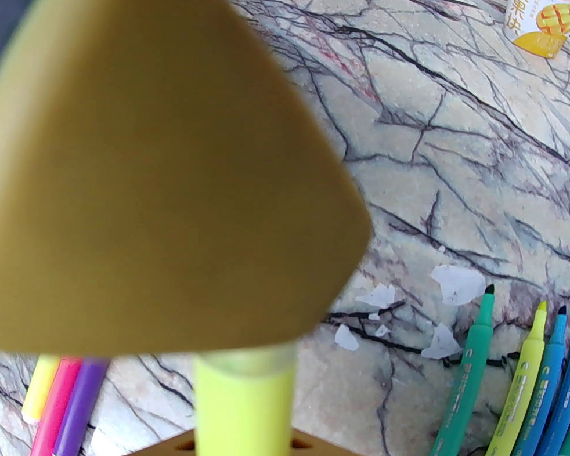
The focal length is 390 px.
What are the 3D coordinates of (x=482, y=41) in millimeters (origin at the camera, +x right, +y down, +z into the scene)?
(186, -167, 289)

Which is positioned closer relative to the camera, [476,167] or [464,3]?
[476,167]

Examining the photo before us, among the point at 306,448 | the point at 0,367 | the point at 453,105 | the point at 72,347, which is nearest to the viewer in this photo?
the point at 72,347

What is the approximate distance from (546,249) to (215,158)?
25.7 cm

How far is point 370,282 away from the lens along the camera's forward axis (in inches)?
8.47

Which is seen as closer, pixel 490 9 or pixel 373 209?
pixel 373 209

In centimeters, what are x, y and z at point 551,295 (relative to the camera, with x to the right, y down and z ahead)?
(17.3, 4.4, 20.0)

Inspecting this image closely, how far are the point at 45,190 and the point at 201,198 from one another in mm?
12

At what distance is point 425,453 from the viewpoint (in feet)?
0.571

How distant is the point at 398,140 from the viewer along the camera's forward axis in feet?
0.823

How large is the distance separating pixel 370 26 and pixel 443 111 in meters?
0.106

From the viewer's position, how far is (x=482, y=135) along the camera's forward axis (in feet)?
0.815

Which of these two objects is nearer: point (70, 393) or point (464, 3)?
point (70, 393)

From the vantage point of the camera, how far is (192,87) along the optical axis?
2.6 centimetres

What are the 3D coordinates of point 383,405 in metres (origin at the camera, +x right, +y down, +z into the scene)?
(0.054, 0.095, 0.188)

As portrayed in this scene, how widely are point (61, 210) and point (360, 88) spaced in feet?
0.910

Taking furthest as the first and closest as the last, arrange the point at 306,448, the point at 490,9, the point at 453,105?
the point at 490,9, the point at 453,105, the point at 306,448

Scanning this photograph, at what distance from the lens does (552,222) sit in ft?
0.717

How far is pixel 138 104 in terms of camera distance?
0.079 feet

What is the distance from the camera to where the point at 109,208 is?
0.083ft

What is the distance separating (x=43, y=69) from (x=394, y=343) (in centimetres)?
20.9

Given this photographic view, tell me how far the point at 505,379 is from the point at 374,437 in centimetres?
8.4

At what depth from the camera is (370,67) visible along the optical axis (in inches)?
11.01
